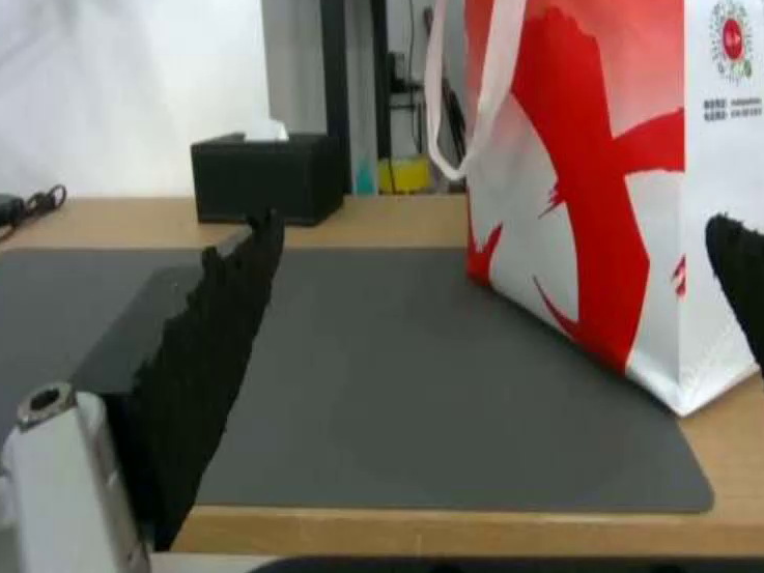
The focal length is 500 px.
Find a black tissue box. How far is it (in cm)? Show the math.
Pixel: (290, 177)
Opposite edges: (193, 178), (343, 180)
Apparent size = √((343 − 193)² + (180 − 178)²) = 150 px
True size ≈ 22.6 cm
Distance from the camera = focal length × true size / apparent size = 500 × 22.6 / 150 = 75.3 cm
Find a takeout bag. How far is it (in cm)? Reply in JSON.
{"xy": [663, 1], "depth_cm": 32.2}
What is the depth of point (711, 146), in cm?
33.6
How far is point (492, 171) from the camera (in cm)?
44.7
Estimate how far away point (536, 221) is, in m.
0.403
